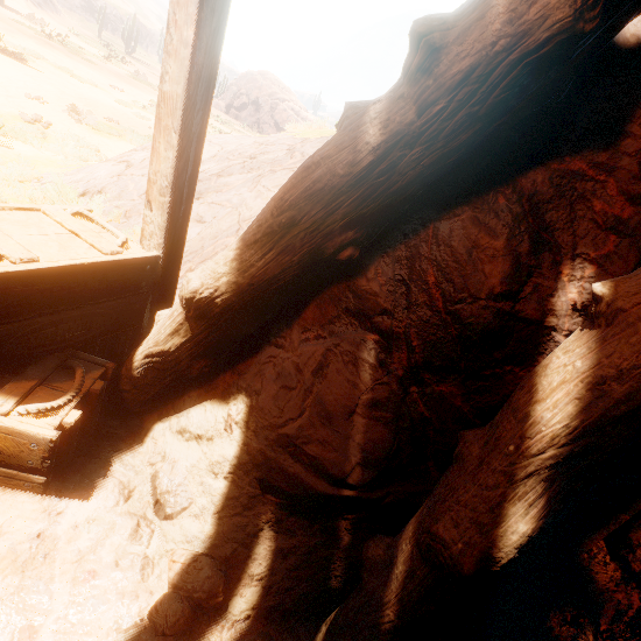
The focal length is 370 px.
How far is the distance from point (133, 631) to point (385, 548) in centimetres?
122

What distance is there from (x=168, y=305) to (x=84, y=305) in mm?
744

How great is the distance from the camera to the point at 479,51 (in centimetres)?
116

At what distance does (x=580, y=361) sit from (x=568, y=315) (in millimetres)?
376

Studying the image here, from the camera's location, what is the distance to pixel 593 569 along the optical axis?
1628 millimetres

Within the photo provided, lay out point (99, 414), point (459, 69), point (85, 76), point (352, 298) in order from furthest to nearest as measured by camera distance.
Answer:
1. point (85, 76)
2. point (99, 414)
3. point (352, 298)
4. point (459, 69)

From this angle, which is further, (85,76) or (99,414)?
(85,76)

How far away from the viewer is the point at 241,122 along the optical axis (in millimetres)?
34909

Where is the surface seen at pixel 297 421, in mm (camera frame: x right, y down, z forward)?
(-116, 541, 1976)

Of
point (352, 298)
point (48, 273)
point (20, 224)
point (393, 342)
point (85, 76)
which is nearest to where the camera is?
point (393, 342)

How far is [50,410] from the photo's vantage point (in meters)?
1.96

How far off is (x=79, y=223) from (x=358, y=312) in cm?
184

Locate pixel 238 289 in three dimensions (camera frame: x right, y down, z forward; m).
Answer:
(-0.40, -0.15, 1.86)

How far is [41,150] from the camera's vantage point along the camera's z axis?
24.8 ft

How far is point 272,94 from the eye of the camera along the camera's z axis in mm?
34702

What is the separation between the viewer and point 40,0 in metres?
35.3

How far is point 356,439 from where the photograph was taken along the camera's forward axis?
6.14 feet

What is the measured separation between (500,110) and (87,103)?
51.8ft

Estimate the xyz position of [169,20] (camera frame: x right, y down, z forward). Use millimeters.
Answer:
(-783, -1568, 2081)

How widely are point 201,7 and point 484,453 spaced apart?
8.03 feet

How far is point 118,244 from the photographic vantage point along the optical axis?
2387 millimetres

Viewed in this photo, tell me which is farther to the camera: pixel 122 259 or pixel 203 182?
pixel 203 182

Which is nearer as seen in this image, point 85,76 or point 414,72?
point 414,72
